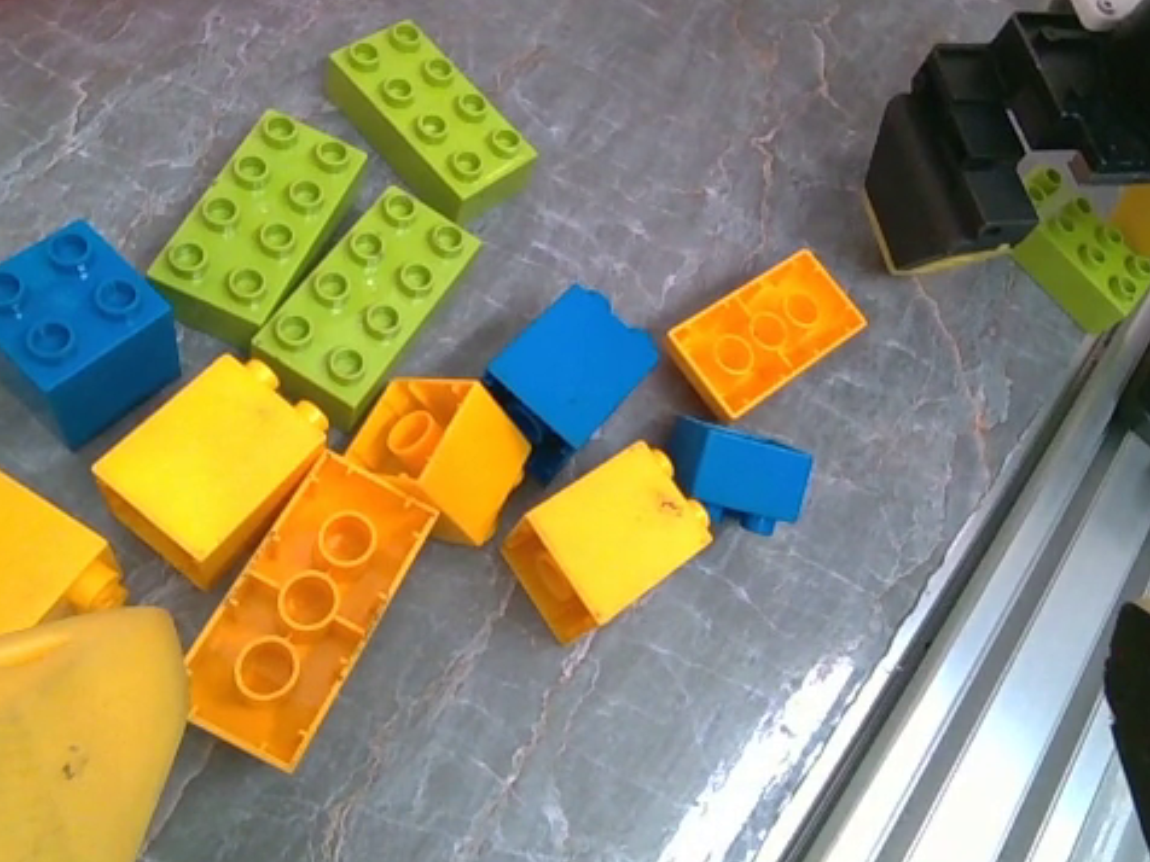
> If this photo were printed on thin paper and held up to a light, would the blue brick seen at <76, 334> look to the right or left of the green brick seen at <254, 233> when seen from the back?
Right.
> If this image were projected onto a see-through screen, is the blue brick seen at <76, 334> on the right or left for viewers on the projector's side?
Left.
